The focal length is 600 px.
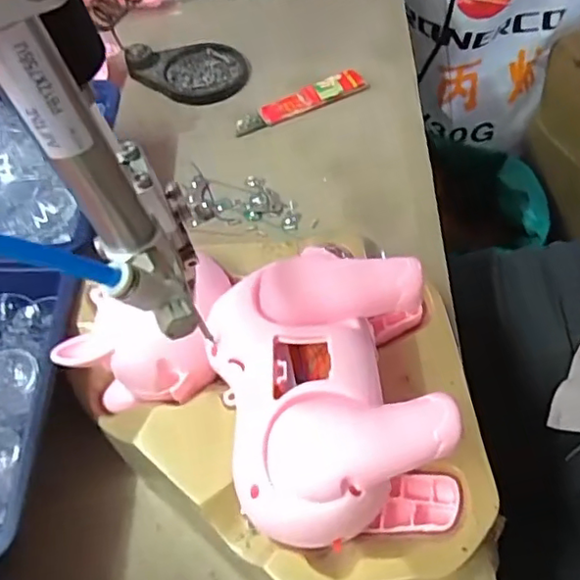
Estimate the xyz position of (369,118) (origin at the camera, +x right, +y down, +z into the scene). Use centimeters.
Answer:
(5.9, -12.8, 42.9)

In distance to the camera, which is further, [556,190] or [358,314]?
[556,190]

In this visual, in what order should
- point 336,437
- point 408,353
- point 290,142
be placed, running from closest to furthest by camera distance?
point 336,437
point 408,353
point 290,142

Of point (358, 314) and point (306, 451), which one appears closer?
point (306, 451)

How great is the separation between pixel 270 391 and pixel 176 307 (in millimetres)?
98

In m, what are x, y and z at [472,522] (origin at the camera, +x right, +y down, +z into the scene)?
(0.073, 0.091, 0.239)

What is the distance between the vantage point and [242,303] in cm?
25.8

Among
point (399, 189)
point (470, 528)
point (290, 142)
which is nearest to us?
point (470, 528)

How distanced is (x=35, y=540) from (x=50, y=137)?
0.777 ft

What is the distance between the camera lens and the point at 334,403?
21.8cm

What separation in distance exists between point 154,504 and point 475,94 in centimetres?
72.4

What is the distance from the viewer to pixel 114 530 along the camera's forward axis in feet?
0.96

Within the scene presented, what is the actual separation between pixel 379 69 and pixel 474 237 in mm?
412

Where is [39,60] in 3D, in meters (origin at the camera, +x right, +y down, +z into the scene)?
(-0.044, -0.041, 0.106)

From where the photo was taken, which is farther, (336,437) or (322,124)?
(322,124)

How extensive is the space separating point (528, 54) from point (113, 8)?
0.59m

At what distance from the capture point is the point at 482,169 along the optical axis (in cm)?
83.7

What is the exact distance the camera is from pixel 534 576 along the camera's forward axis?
328 millimetres

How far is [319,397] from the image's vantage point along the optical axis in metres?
0.22

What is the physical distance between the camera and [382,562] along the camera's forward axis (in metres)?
0.23

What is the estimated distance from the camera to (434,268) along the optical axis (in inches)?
12.90

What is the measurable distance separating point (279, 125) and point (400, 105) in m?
0.09

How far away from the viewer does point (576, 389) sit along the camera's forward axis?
0.33 metres
